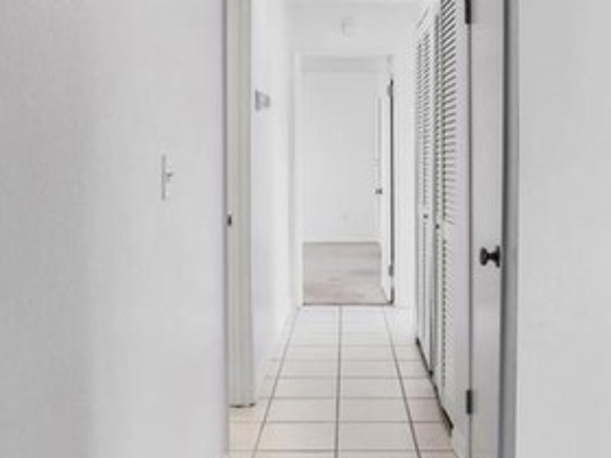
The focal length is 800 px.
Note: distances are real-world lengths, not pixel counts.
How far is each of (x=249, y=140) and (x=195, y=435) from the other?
5.84 ft

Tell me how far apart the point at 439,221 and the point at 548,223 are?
5.98 feet

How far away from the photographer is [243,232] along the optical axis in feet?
13.0

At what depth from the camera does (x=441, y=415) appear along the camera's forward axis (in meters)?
3.86

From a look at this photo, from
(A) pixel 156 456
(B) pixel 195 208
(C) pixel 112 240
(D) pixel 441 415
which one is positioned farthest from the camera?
(D) pixel 441 415

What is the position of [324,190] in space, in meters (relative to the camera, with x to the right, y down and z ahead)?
(0.26, -0.54, 11.18)

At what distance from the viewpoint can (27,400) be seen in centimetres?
123

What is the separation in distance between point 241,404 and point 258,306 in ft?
1.81

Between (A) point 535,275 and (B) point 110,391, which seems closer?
(B) point 110,391

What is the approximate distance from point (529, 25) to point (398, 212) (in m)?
4.23

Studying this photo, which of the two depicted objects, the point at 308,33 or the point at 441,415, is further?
the point at 308,33

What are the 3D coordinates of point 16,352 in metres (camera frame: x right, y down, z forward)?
(-0.42, 0.18, 1.19)

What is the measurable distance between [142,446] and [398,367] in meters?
3.00

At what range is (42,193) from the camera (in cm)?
127

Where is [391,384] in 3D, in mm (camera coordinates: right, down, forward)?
(465, 829, 4368)

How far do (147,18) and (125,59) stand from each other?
22cm

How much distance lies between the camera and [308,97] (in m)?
11.1

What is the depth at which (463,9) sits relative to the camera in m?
3.03

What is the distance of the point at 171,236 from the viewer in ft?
7.11

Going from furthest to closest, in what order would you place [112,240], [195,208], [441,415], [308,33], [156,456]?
[308,33] > [441,415] > [195,208] > [156,456] > [112,240]

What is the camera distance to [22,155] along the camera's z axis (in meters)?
1.19

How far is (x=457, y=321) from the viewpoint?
3456mm

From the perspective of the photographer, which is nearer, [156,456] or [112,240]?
[112,240]
